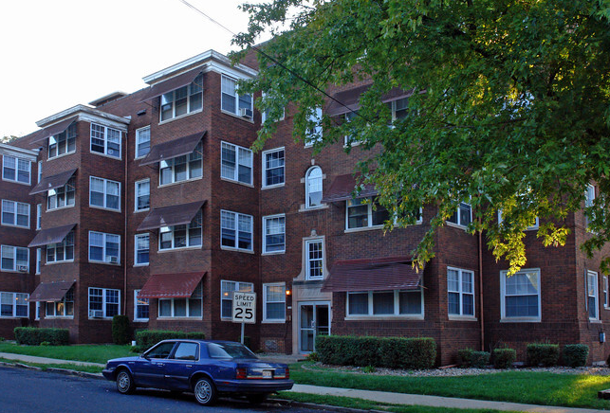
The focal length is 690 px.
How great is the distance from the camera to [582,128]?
35.7ft

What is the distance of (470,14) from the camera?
12.3 metres

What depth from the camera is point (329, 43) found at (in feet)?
43.5

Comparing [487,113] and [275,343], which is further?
[275,343]

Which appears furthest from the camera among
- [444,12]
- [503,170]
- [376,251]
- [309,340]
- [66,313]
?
[66,313]

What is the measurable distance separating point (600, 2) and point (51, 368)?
1926cm

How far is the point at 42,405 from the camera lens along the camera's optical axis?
1340 cm

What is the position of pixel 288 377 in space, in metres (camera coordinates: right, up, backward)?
(-0.35, -3.69, -15.00)

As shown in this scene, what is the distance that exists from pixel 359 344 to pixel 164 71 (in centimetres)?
1577

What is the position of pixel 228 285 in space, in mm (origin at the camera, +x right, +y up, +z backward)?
(-3225, -3320, -29113)

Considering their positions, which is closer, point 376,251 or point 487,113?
point 487,113

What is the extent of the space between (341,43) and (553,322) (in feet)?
47.8

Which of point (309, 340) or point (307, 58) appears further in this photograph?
point (309, 340)

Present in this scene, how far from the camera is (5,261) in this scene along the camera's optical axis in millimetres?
42429

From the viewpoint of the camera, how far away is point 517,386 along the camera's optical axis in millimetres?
16348

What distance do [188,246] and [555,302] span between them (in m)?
14.8

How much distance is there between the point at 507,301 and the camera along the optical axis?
79.8 feet

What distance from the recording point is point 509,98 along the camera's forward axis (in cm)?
1314

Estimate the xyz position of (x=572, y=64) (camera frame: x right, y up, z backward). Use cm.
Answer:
(473, 251, -1200)

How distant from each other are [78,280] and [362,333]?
1667cm

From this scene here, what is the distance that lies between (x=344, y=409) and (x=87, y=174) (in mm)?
24684

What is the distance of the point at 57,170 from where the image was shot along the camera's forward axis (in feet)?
119

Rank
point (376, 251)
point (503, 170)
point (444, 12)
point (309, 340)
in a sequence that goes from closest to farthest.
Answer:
point (503, 170), point (444, 12), point (376, 251), point (309, 340)
